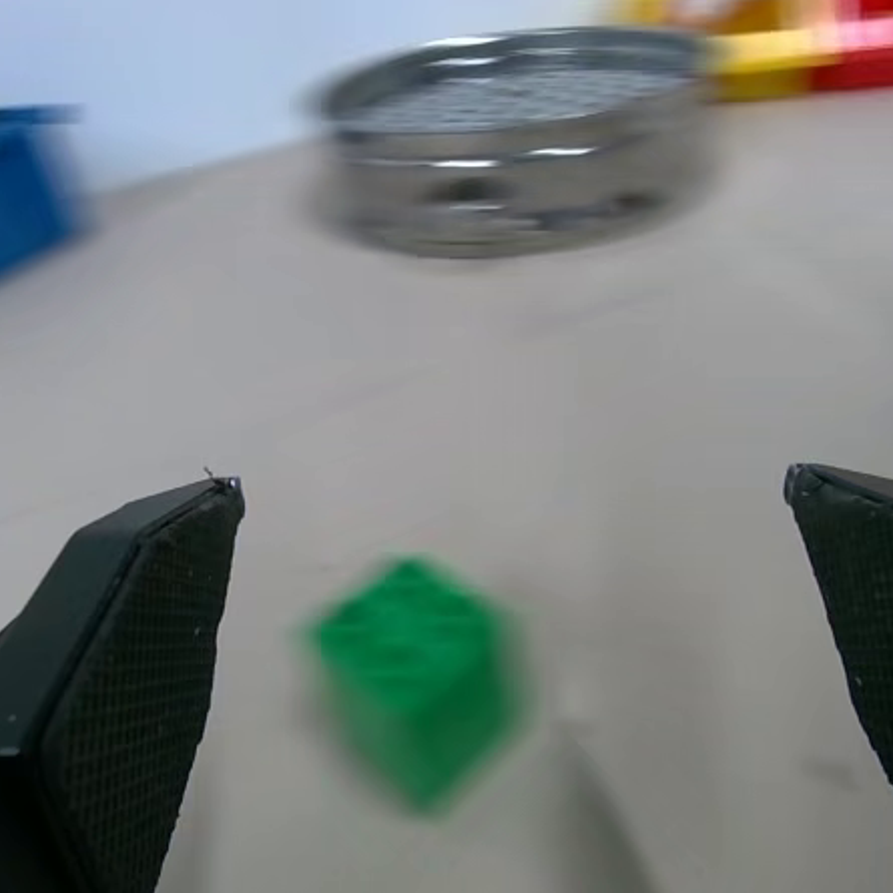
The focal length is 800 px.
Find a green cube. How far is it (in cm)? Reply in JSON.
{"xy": [414, 673], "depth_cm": 13.5}
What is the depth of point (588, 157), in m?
0.336
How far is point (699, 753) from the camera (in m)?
0.150
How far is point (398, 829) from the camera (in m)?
0.145
